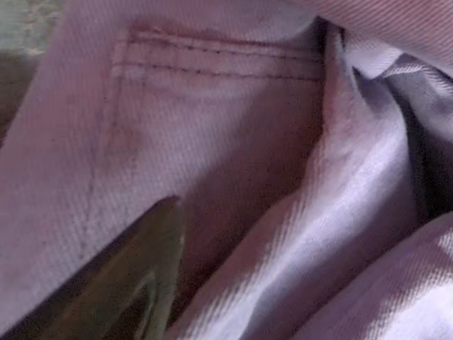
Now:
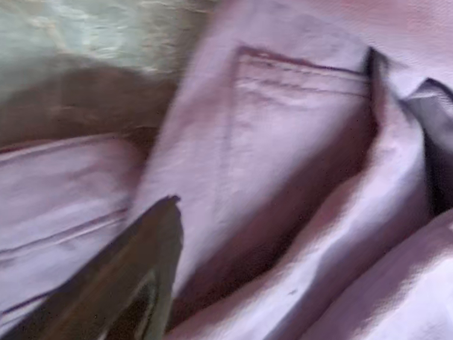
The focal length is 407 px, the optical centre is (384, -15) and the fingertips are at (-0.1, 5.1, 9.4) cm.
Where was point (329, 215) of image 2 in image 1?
[263, 240]
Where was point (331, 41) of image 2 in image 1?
[257, 6]
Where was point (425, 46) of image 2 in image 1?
[389, 7]
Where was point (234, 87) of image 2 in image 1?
[109, 77]
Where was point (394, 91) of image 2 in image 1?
[356, 70]
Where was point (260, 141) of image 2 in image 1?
[149, 152]
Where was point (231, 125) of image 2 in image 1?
[104, 131]
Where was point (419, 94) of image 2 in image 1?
[399, 70]
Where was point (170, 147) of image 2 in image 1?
[13, 168]
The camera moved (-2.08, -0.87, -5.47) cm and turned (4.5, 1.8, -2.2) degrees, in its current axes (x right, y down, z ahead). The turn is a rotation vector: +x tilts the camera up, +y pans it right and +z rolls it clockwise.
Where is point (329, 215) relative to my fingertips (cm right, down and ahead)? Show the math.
Match in image 1: (263, 240)
Lens distortion: small
With the camera's turn undone = (263, 240) rotated by (-4.5, -1.8, 2.2) degrees = (231, 284)
Parallax in x = 231 − 329 = -98 px
Pixels from centre = 231 − 384 = -153 px
Depth = (focal length × move right − pixels from centre × move ahead) ÷ parallax = (407 × (-2.08) − (-153) × (-5.47)) ÷ (-98) = (-846.56 − 836.91) ÷ (-98) = -1683.47 ÷ (-98) = 17.2 cm
Right of the camera ≈ -2.3 cm
Down from the camera ≈ 9.1 cm
Offset = (right, down, depth) − fingertips = (-2.3, 9.1, 17.2) − (-0.1, 5.1, 9.4) = (-2.2, 4.0, 7.8) cm
Between the fingers? no
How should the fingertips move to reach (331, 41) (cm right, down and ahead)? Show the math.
Match in image 1: (257, 6)
Lens distortion: small
With the camera's turn undone = (257, 6) rotated by (-4.5, -1.8, 2.2) degrees = (241, 33)
Parallax in x = 241 − 331 = -90 px
Pixels from centre = 241 − 384 = -143 px
Depth = (focal length × move right − pixels from centre × move ahead) ÷ parallax = (407 × (-2.08) − (-143) × (-5.47)) ÷ (-90) = (-846.56 − 782.21) ÷ (-90) = -1628.77 ÷ (-90) = 18.1 cm
Right of the camera ≈ -2.3 cm
Down from the camera ≈ 2.3 cm
Offset = (right, down, depth) − fingertips = (-2.3, 2.3, 18.1) − (-0.1, 5.1, 9.4) = (-2.2, -2.8, 8.7) cm
Between the fingers? no
